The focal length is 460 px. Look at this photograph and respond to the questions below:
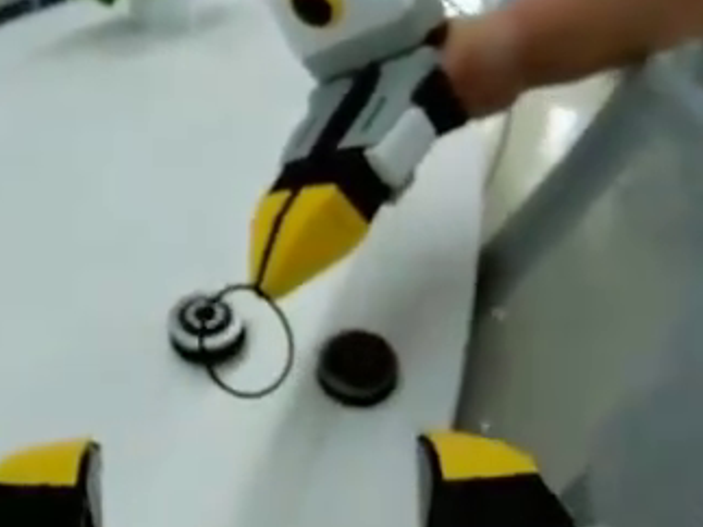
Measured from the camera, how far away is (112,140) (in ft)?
1.34

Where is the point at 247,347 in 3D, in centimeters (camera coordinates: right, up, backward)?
(-5.8, -4.8, -25.5)

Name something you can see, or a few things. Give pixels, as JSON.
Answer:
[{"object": "ring", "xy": [290, 347]}]

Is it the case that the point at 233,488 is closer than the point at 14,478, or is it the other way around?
the point at 14,478

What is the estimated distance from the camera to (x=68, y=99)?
48.3 cm

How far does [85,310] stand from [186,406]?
97 millimetres

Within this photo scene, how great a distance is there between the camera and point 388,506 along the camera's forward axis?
199 mm

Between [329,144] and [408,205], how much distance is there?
17.4 cm

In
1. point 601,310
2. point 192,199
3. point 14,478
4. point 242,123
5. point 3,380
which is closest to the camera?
point 14,478

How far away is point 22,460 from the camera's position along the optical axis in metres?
0.08

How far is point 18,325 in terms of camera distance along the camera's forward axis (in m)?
0.23

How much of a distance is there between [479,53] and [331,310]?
17.5 centimetres

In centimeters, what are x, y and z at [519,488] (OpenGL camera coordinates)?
(3.7, -4.7, -8.5)

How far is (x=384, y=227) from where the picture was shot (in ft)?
1.16

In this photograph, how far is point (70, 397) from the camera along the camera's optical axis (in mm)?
209

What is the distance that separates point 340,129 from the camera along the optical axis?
0.724 feet

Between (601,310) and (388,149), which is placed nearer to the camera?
(388,149)

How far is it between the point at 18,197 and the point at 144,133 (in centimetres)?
14.9
